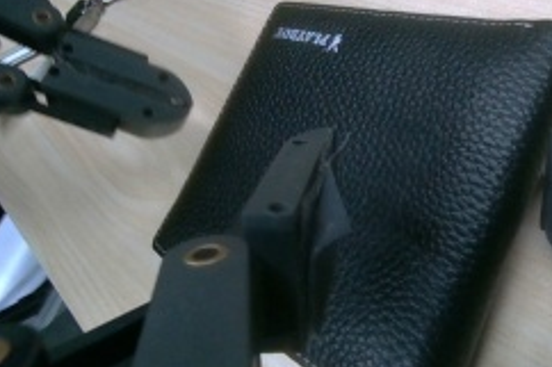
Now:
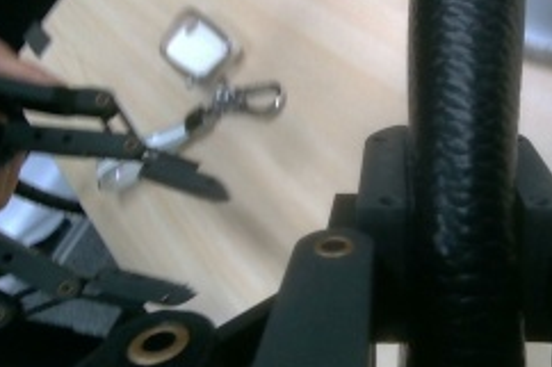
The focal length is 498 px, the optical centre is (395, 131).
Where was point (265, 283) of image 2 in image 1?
[144, 158]
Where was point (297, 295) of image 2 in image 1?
on the gripper
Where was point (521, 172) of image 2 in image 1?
on the gripper
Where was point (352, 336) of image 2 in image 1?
on the gripper
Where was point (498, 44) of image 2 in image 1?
moved
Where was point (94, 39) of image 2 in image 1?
out of view
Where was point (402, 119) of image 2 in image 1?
out of view
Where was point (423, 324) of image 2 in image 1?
on the gripper
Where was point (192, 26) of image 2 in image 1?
out of view
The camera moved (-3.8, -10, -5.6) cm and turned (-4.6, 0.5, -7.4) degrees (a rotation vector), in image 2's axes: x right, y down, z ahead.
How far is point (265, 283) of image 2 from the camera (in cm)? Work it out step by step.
In image 1: (144, 158)
Lens distortion: small
Without the rotation = (144, 158) rotated by (4.6, -0.5, 7.4) degrees = (139, 85)
Disparity in y = 85 - 283 = -198 px
Pixels from centre = 85 - 131 = -46 px
Depth = (focal length * move down - pixels from centre * move ahead) / disparity = (498 * (-10) - (-46) * (-5.6)) / (-198) = (-4980 - 257.6) / (-198) = -5237.6 / (-198) = 26.5 cm
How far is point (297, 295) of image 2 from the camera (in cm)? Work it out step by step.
In image 1: it moves with the camera, so can't triangulate
Depth ~ 6.1 cm
